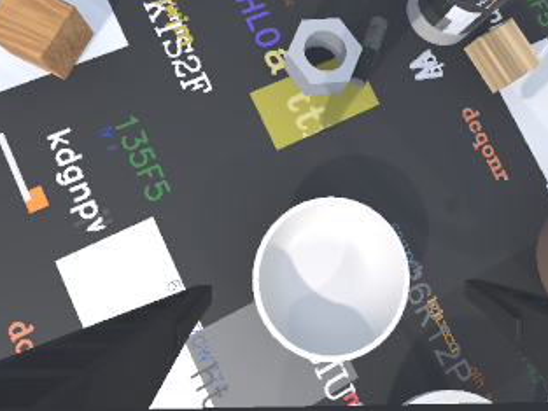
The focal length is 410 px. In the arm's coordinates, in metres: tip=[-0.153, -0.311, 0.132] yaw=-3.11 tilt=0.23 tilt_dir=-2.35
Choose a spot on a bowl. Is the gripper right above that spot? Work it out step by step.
Bowl: pixel (331, 278)
Where the gripper would land: (306, 272)
Error right in the picture ≈ 0.015 m
Error up in the picture ≈ -0.004 m
Picture right, in the arm's axes = (cos(yaw), sin(yaw)) = (cos(-3.11), sin(-3.11)) = (-1.000, -0.032)
Picture up, in the arm's axes = (-sin(yaw), cos(yaw)) = (0.032, -1.000)
Move = error right × picture right + error up × picture up = 0.015 × (-1.000, -0.032) + (-0.004) × (0.032, -1.000) = (-0.015, 0.004) m
Target = tip + move = (-0.153, -0.311) + (-0.015, 0.004) = (-0.168, -0.307) m
Length of the move = √((-0.015)² + 0.004²) = 0.016 m
Lined up (within 0.02 m)? 0.016 < 0.02, so yes
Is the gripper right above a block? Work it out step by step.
Block: pixel (503, 55)
Where the gripper would land: (306, 272)
Error right in the picture ≈ 0.124 m
Error up in the picture ≈ 0.126 m
Picture right, in the arm's axes = (cos(yaw), sin(yaw)) = (cos(-3.11), sin(-3.11)) = (-1.000, -0.032)
Picture up, in the arm's axes = (-sin(yaw), cos(yaw)) = (0.032, -1.000)
Move = error right × picture right + error up × picture up = 0.124 × (-1.000, -0.032) + 0.126 × (0.032, -1.000) = (-0.120, -0.130) m
Target = tip + move = (-0.153, -0.311) + (-0.120, -0.130) = (-0.273, -0.441) m
Length of the move = √((-0.120)² + (-0.130)²) = 0.177 m
Lined up (within 0.02 m)? 0.177 ≥ 0.02, so no
